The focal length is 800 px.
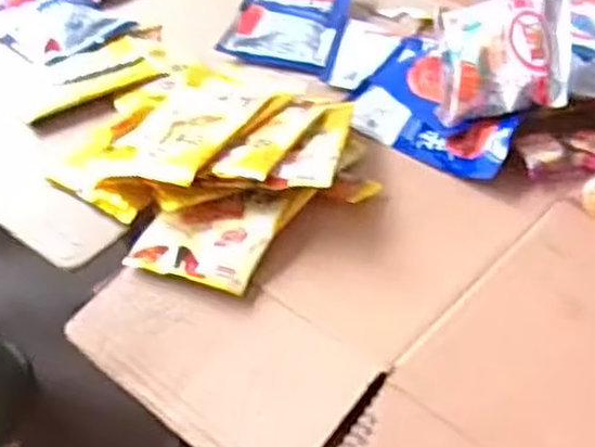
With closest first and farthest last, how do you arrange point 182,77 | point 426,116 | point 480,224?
point 480,224
point 426,116
point 182,77

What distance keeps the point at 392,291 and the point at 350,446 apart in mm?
129

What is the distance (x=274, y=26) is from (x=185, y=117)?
0.602 feet

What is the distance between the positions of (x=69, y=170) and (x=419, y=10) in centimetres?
43.7

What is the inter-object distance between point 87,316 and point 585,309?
37.0 centimetres

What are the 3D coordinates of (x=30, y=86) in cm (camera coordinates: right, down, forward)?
(-26.2, -13.5, 79.9)

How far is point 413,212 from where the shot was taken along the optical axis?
661mm

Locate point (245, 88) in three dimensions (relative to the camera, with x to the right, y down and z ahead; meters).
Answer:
(-0.048, -0.126, 0.750)

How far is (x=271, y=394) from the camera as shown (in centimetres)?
55.3

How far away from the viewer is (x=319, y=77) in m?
0.805

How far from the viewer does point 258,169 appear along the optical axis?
64.5 cm

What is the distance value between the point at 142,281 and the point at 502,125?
1.095ft

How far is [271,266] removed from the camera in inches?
24.21

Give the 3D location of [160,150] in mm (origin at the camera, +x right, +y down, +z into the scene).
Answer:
(-114, -61, 675)

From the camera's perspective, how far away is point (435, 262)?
624mm

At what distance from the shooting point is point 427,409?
20.50 inches

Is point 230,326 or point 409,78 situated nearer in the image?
point 230,326

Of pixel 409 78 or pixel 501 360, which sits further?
pixel 409 78

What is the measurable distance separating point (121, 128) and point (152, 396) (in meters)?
0.270

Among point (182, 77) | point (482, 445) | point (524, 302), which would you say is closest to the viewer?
point (482, 445)

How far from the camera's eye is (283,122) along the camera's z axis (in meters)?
0.702

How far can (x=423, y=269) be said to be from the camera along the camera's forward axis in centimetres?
62.0

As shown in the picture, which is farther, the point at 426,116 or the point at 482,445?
the point at 426,116
